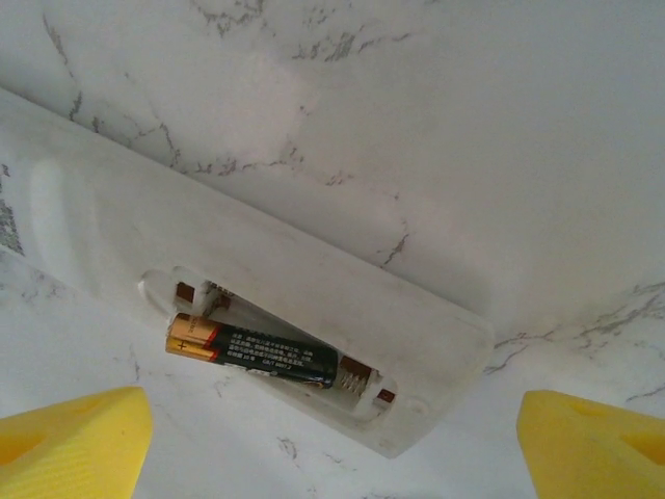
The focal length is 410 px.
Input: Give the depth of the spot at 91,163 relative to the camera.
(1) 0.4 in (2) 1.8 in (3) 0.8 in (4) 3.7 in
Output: (4) 3.7 in
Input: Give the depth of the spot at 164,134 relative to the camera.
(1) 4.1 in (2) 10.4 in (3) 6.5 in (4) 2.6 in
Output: (1) 4.1 in
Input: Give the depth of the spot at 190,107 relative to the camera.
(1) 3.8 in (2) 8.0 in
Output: (1) 3.8 in
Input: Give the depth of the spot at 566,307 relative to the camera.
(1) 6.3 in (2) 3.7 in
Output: (2) 3.7 in
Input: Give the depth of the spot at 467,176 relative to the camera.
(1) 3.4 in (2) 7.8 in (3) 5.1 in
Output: (1) 3.4 in
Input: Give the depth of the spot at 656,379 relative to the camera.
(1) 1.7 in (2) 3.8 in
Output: (2) 3.8 in
